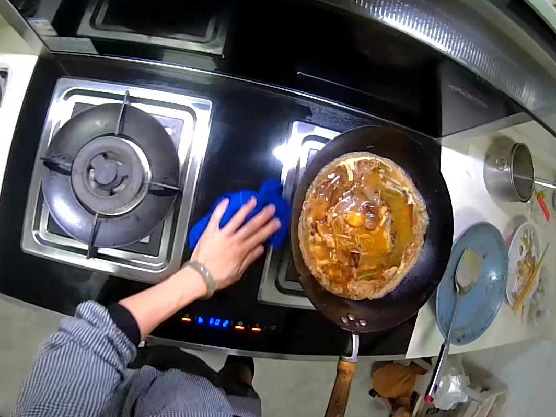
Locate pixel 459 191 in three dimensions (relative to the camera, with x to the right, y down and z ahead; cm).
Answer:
(45.1, -3.5, 70.4)

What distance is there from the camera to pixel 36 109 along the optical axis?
20.18 inches

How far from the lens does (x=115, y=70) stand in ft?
1.67

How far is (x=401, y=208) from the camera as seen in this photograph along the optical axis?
0.56 metres

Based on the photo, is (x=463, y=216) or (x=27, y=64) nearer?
(x=27, y=64)

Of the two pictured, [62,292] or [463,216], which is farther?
[463,216]

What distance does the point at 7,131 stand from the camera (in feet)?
1.42

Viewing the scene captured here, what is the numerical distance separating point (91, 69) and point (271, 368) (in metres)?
1.36

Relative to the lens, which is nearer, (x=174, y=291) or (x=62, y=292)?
(x=174, y=291)

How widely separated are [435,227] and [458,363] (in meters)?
0.86

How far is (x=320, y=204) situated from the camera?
0.52 m

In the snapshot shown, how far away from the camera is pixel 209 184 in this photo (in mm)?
545

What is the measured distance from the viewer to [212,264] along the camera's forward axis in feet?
1.61

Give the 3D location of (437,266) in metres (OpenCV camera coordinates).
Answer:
(0.294, 0.105, 0.531)

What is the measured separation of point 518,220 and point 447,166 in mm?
327

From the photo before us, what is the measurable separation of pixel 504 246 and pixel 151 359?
881 mm

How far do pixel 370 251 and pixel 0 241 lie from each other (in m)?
0.68

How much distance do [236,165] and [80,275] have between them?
1.123 ft

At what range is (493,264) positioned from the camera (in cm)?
67.6

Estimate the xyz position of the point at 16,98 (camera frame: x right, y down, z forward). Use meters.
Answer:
(-0.494, -0.214, 0.439)

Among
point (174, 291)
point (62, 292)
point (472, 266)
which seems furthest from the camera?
point (472, 266)

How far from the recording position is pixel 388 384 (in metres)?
1.35

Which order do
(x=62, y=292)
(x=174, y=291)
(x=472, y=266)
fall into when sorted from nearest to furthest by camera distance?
1. (x=174, y=291)
2. (x=62, y=292)
3. (x=472, y=266)
